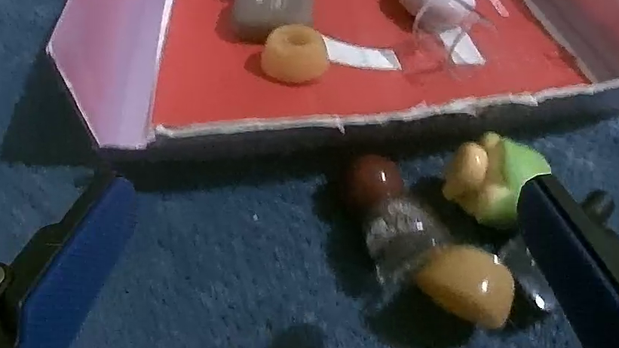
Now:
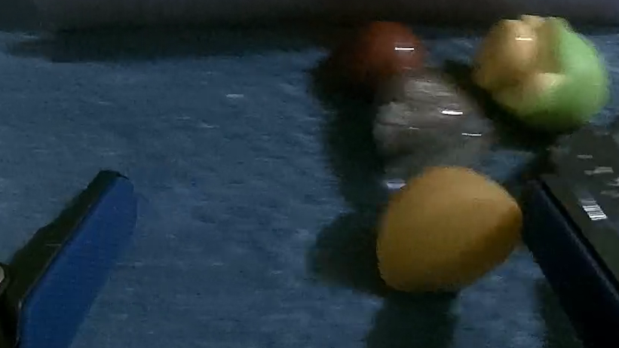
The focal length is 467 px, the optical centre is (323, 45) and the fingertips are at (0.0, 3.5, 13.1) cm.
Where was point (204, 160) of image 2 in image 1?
[233, 267]
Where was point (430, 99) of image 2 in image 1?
[405, 217]
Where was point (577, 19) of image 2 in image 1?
[545, 124]
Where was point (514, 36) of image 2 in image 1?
[472, 157]
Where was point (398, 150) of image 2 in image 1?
[384, 254]
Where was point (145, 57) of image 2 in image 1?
[183, 188]
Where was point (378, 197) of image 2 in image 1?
[368, 288]
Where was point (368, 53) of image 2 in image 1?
[356, 183]
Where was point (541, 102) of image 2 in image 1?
[492, 210]
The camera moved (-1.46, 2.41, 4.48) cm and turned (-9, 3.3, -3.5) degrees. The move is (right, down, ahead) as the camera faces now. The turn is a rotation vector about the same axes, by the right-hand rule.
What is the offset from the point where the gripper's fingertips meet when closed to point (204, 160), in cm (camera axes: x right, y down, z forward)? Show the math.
Same point in image 1: (233, 267)
Lens distortion: too large to triangulate
Estimated depth: about 12.6 cm
Right of the camera: about -3.4 cm
Down from the camera: about 3.2 cm
Offset = (right, down, depth) - fingertips = (-3.4, 3.2, 12.6) - (0.0, 3.5, 13.1) = (-3.4, -0.3, -0.5) cm
If I closed now, would that point be between the fingertips? maybe
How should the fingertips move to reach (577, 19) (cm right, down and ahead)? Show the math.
Same point in image 1: (545, 124)
Lens distortion: too large to triangulate
Estimated depth: about 19.1 cm
Right of the camera: about 11.6 cm
Down from the camera: about -1.2 cm
Offset = (right, down, depth) - fingertips = (11.6, -1.2, 19.1) - (0.0, 3.5, 13.1) = (11.6, -4.7, 6.0) cm
If I closed now, would that point be between the fingertips? no
